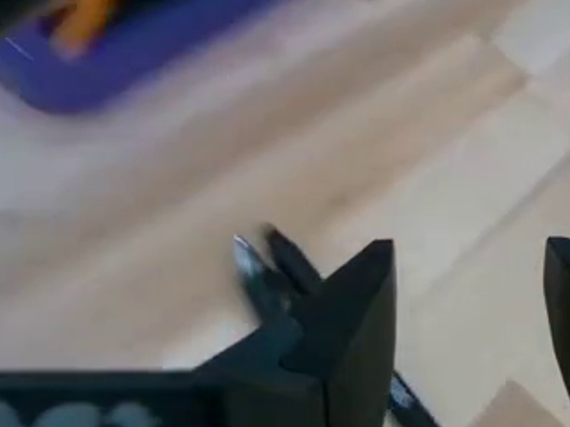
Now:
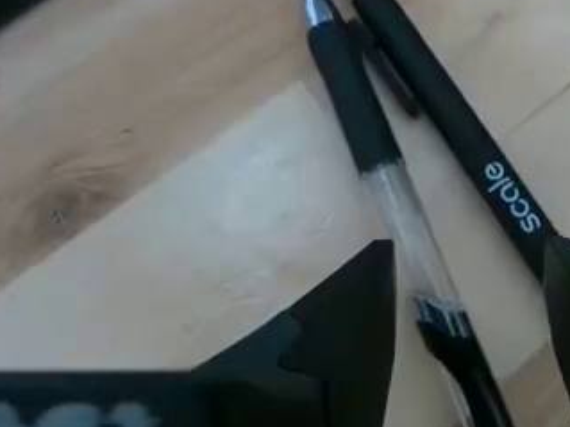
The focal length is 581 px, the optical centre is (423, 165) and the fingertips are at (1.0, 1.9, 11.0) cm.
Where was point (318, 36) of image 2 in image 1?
[251, 280]
